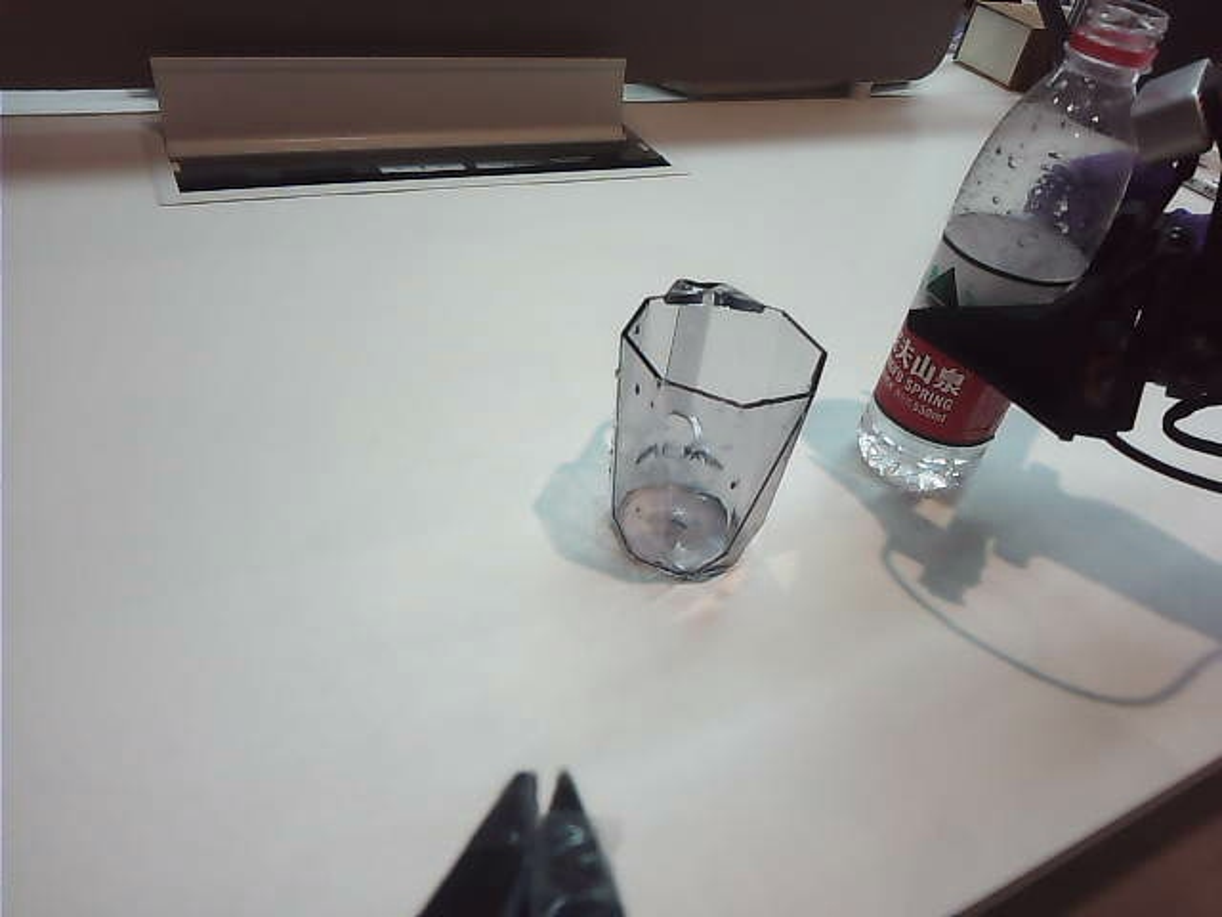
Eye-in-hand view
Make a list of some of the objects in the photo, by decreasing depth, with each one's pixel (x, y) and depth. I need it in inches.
- cardboard box: [1009, 44]; 41.8 in
- clear glass cup: [718, 384]; 15.3 in

